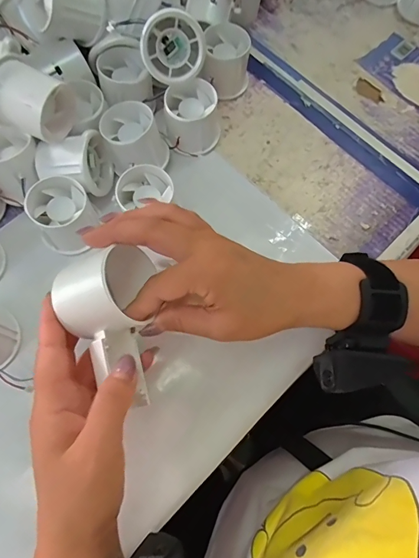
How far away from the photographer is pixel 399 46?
0.470 metres

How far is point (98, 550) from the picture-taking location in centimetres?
21.8

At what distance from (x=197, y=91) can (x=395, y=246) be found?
0.816 feet

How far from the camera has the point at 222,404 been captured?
1.037 ft

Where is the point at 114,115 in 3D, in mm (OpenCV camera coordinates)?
(-90, -154, 353)

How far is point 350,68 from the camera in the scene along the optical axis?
1.470 ft

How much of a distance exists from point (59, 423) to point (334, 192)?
32.9 centimetres

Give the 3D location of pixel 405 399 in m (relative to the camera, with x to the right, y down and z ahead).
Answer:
(0.255, 0.157, 0.487)

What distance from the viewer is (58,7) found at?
316 millimetres

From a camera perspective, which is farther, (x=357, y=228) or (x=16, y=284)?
(x=357, y=228)

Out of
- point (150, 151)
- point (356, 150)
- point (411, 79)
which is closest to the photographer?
point (150, 151)

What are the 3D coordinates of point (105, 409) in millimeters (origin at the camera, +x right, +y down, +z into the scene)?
(-61, 76, 218)

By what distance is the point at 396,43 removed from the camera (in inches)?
18.43

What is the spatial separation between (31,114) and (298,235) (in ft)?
0.836

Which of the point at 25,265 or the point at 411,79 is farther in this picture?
the point at 411,79

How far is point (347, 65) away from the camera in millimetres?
448

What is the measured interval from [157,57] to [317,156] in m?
0.190

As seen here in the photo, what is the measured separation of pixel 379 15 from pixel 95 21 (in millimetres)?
378

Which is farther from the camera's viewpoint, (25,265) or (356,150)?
(356,150)

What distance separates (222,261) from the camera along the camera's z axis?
0.763 feet

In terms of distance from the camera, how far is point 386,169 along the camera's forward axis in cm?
40.2

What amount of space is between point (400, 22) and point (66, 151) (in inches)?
18.05

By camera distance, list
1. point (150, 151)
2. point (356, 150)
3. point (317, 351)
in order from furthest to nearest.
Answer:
point (356, 150)
point (150, 151)
point (317, 351)
